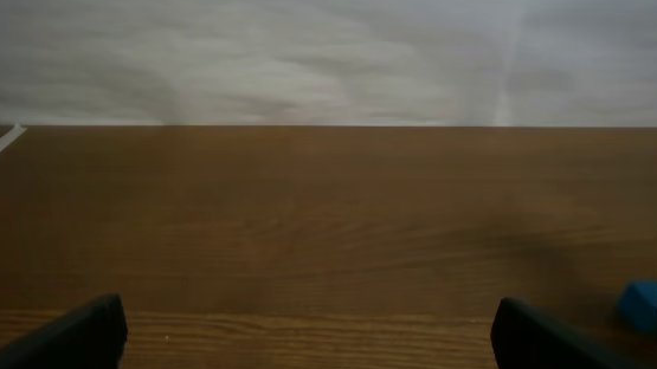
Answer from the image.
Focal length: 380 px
Input: Is the pale wall at (x=290, y=37) at less than 0.97 meters from the camera?
A: No
B: Yes
Output: B
Input: Depth to the blue cube at (x=644, y=300), please.
A: 0.63 meters
B: 0.14 meters
C: 1.31 meters
D: 0.30 meters
Output: D
Input: what depth is point (x=458, y=31) at
A: 0.22 meters
B: 0.35 meters
C: 0.56 meters
Output: C
Input: distance the pale wall at (x=290, y=37) and the blue cube at (x=644, y=300)
A: 0.70 meters
B: 0.49 meters
Output: B
Input: What's the additional depth of point (x=284, y=202) compared with point (x=255, y=361)?
A: 0.08 meters
B: 0.04 meters
C: 0.02 meters
D: 0.17 meters
Output: D
Input: Give the depth of point (x=332, y=127) relative to the camera.
A: 0.63 meters
B: 0.36 meters
C: 1.11 meters
Output: A
Input: How far back from the lens is point (x=348, y=125)?
A: 1.88 meters
B: 1.10 meters
C: 3.23 meters
D: 0.64 meters
Output: D
Input: How far off is point (x=559, y=292) from whoever took this picture?
A: 0.34 meters
B: 0.51 meters
Output: A
